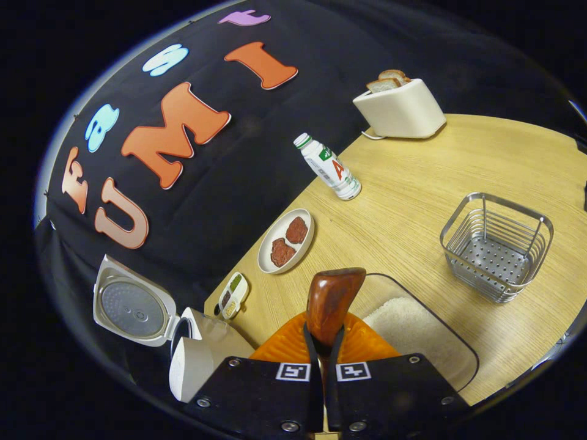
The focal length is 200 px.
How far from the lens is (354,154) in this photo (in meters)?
0.57

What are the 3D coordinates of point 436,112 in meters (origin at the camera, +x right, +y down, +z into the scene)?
(0.319, -0.296, 0.288)

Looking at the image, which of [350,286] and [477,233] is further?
[477,233]

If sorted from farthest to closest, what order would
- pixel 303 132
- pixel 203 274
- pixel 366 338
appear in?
pixel 203 274 > pixel 303 132 > pixel 366 338

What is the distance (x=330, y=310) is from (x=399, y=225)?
0.865 ft

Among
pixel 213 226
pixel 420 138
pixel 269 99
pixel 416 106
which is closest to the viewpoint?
pixel 416 106

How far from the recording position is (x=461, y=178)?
9.09 inches

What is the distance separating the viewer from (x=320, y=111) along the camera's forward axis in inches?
24.41

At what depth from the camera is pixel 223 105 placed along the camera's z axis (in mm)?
521

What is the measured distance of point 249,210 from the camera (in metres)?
0.73

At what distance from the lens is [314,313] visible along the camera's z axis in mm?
91

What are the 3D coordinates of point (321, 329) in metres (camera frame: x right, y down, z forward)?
(0.014, 0.070, 0.091)

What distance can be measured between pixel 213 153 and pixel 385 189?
561mm

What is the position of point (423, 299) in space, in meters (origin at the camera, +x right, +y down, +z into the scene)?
(0.161, 0.117, 0.183)

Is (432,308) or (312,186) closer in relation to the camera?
(432,308)

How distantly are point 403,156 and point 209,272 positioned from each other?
911 millimetres

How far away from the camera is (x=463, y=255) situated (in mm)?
160

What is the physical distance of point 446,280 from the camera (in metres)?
0.17

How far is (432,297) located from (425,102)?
44.1 centimetres

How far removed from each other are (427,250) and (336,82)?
0.76 metres

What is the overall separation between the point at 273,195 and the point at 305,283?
0.45m

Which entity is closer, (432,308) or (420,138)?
(432,308)

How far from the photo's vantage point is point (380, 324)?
0.20 meters
